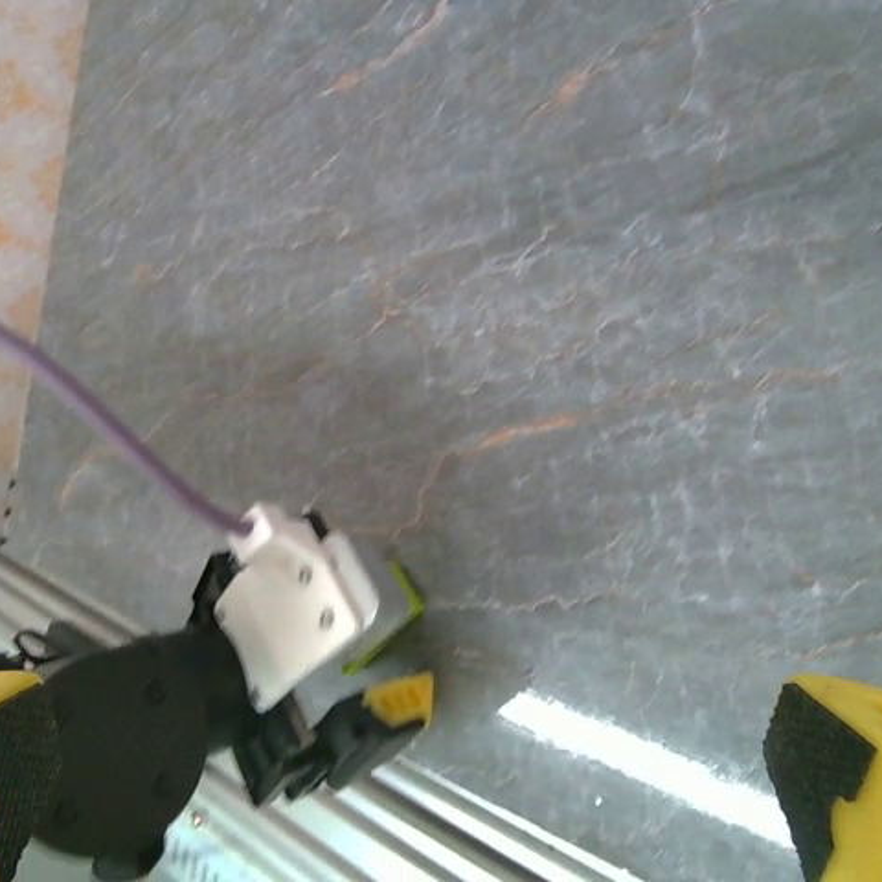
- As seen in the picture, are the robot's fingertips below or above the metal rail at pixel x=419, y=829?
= Above
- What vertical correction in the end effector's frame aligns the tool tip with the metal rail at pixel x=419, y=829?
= Down by 0.278 m
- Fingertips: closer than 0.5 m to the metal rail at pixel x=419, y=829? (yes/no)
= Yes
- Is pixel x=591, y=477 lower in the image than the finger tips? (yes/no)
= No
